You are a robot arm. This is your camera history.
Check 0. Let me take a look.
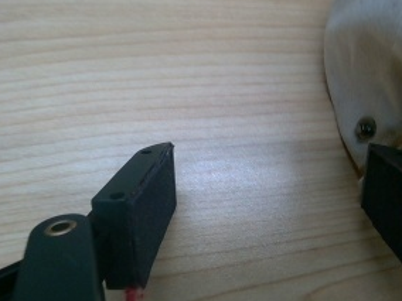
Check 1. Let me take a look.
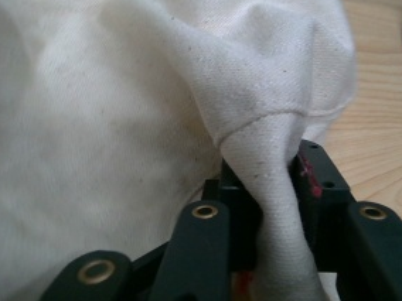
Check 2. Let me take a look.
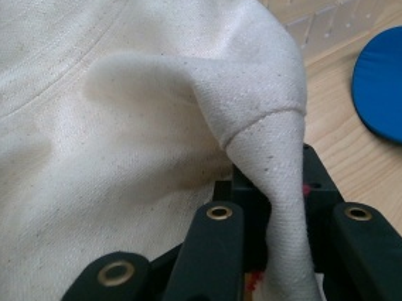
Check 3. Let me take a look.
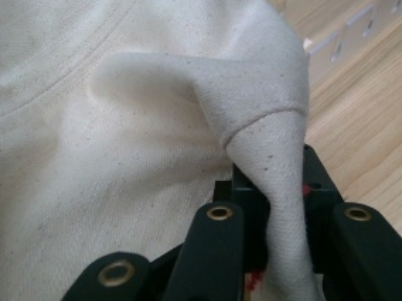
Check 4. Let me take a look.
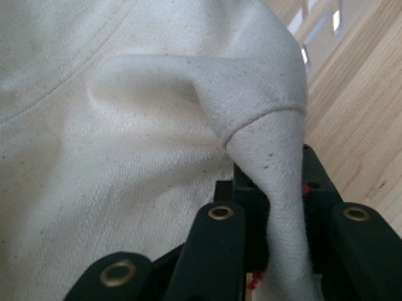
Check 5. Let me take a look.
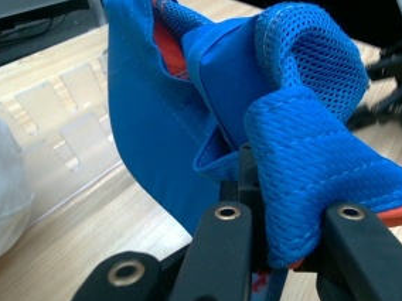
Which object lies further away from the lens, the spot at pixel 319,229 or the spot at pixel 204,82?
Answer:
the spot at pixel 204,82
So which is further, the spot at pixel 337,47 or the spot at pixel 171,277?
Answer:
the spot at pixel 337,47
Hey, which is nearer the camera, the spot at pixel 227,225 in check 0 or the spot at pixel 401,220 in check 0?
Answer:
the spot at pixel 401,220 in check 0
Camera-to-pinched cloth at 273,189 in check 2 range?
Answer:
3.1 in
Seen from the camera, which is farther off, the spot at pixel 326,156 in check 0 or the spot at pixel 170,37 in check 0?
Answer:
the spot at pixel 170,37 in check 0
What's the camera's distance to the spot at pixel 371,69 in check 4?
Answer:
9.1 in
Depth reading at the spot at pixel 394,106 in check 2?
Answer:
11.8 in
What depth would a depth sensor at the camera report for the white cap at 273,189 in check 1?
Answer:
3.2 in
